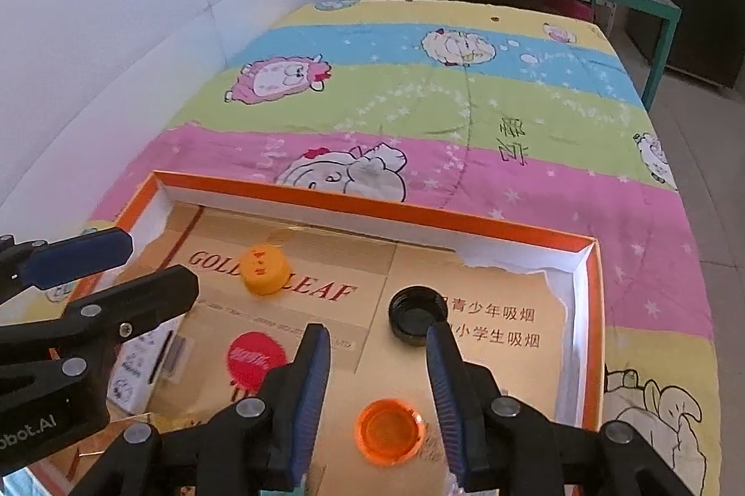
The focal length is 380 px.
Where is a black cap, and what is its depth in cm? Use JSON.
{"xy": [418, 308], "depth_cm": 19.3}
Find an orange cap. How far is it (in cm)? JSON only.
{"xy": [389, 431], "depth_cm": 15.8}
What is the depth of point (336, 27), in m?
0.462
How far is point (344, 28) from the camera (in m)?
0.457
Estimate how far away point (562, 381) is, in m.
0.166
